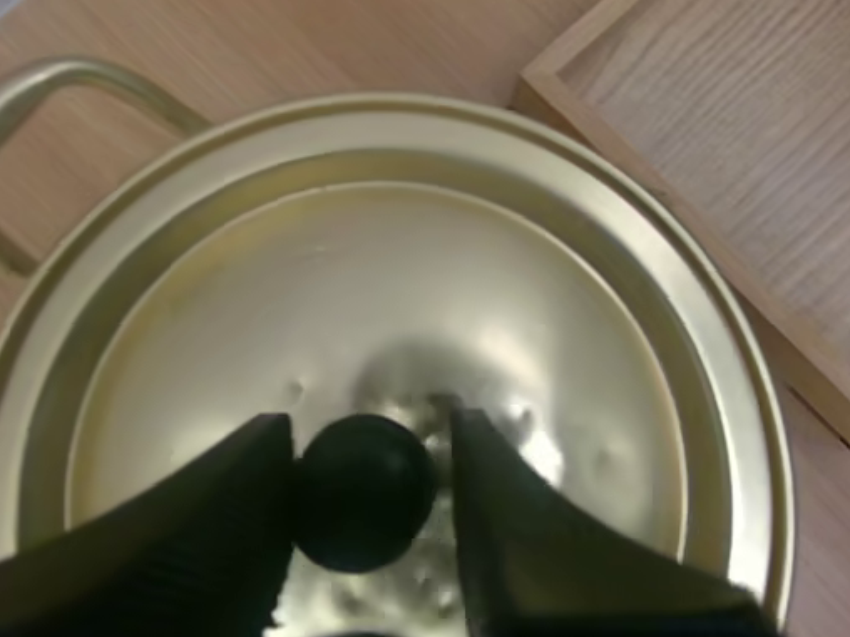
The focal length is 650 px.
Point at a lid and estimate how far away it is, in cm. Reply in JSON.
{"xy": [469, 218], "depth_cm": 14.4}
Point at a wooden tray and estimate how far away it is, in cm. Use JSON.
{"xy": [778, 59], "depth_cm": 21.8}
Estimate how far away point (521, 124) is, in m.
0.14
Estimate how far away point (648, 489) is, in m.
0.14
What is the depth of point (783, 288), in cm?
20.8
